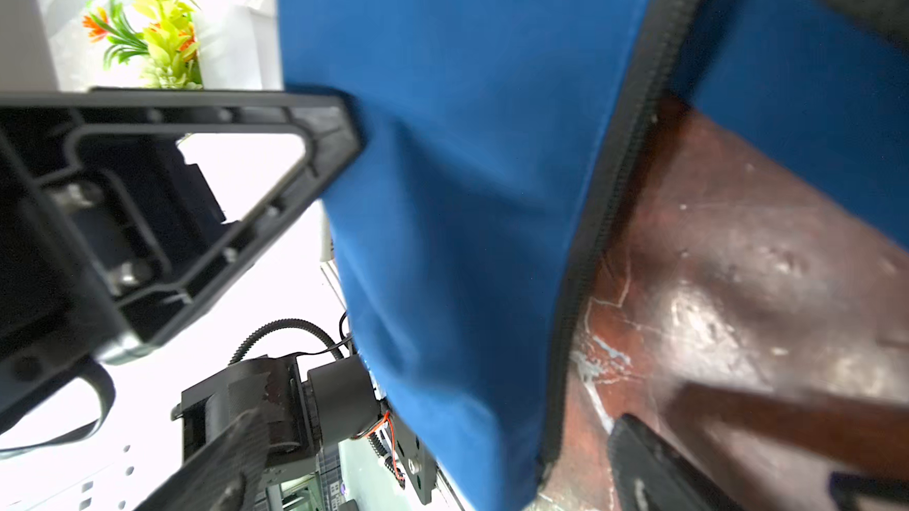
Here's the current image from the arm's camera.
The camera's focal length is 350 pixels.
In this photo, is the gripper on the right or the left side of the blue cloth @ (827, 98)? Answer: left
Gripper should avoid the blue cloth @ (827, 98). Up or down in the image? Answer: down
